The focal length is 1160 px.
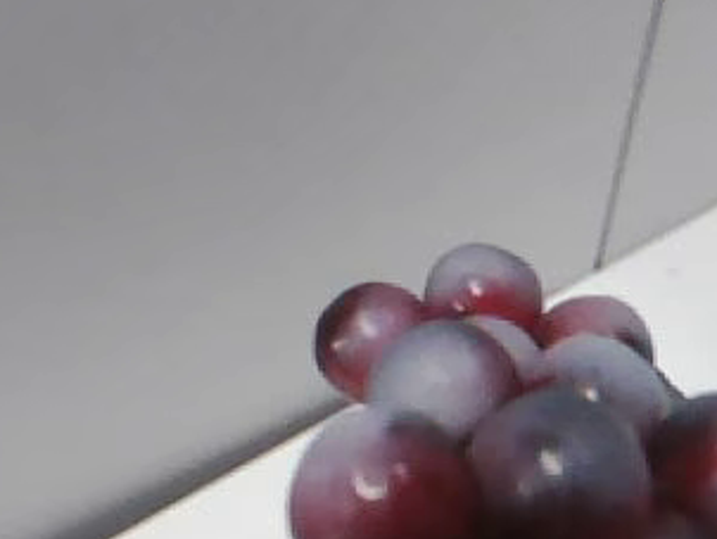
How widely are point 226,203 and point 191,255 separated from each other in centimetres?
2.5

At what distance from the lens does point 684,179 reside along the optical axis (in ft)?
1.99

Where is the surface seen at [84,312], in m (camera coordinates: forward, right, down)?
(0.422, -0.099, 0.016)

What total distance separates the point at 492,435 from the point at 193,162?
0.30 meters

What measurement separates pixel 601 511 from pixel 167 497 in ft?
1.45

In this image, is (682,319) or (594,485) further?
(682,319)

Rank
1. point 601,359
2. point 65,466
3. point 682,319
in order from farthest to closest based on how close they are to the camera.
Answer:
point 682,319, point 65,466, point 601,359

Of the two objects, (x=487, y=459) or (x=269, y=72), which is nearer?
(x=487, y=459)

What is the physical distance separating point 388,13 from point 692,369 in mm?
244

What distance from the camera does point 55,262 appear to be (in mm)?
399

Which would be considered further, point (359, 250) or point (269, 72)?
point (359, 250)

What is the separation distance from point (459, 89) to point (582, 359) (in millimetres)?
334

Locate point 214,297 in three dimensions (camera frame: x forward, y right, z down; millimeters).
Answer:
(460, -56, 11)

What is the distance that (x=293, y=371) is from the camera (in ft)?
1.72

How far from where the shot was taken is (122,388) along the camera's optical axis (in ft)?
1.52

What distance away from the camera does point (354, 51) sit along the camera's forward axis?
414 mm

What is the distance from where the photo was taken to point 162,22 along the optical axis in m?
0.36

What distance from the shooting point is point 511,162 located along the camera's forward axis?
0.52 m

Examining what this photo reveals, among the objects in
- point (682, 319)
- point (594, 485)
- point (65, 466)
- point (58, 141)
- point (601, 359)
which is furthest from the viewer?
point (682, 319)

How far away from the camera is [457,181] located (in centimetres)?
50.0

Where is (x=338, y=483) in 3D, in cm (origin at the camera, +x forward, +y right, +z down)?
(10.8, -0.2, 2.0)

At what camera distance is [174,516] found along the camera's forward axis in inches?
19.46

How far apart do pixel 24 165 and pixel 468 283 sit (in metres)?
0.24
